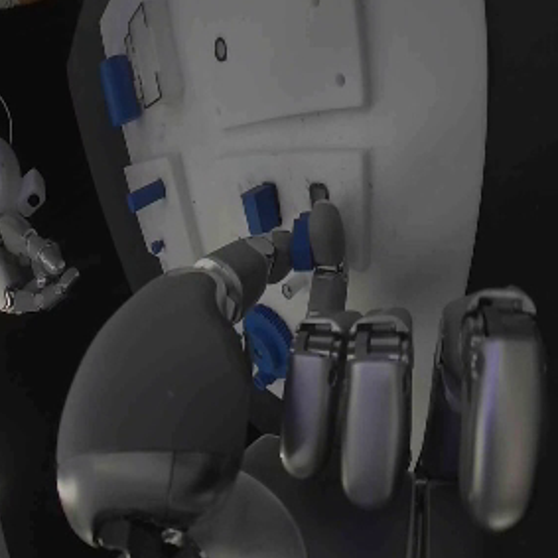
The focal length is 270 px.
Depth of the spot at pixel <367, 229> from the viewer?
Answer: 13.0 cm
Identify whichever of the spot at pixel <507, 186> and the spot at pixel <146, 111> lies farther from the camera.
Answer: the spot at pixel <146, 111>
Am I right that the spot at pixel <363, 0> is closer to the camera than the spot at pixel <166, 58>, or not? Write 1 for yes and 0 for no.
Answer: 1
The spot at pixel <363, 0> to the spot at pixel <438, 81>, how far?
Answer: 4.2 cm
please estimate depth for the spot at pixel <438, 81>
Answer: 8.4 cm
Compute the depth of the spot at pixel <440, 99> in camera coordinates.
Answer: 8.6 cm
